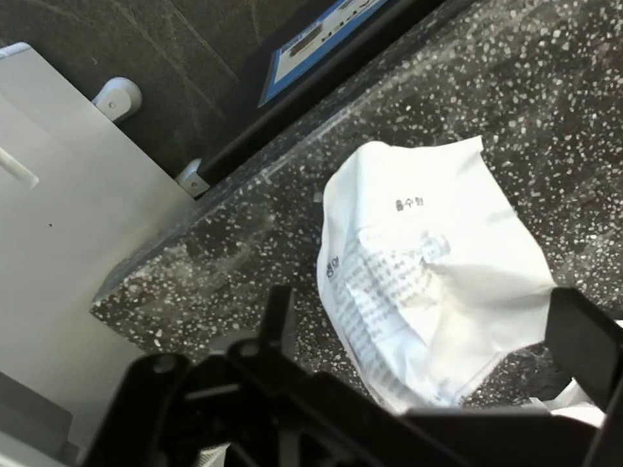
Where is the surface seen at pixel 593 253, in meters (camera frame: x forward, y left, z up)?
(0.228, -0.139, -0.010)

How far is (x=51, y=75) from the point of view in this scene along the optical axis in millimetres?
949

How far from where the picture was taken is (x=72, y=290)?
66.3 centimetres

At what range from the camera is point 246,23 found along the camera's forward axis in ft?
3.138

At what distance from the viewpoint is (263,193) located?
209mm

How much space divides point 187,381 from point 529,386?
238 mm

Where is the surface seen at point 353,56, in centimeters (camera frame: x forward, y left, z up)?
(35.2, -3.1, 13.1)

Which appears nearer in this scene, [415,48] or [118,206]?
[415,48]

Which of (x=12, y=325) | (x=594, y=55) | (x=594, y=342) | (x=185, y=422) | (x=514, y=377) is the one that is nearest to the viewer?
(x=185, y=422)

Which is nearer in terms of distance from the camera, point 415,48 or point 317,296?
point 415,48

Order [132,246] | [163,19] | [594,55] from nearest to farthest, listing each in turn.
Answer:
[594,55]
[132,246]
[163,19]

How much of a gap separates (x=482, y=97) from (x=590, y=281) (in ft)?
0.389

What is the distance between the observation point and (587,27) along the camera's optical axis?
0.175 meters

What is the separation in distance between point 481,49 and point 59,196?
2.406 ft

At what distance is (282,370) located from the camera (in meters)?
0.106

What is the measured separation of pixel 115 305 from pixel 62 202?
59.7 cm

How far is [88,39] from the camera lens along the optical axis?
3.176 ft

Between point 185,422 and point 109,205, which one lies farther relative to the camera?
point 109,205

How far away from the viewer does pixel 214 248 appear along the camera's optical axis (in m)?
0.222

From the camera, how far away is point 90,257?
0.730 m

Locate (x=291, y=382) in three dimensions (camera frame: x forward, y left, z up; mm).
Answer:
(96, 4, -30)

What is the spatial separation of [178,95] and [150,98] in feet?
0.196

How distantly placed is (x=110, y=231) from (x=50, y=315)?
21.7 centimetres
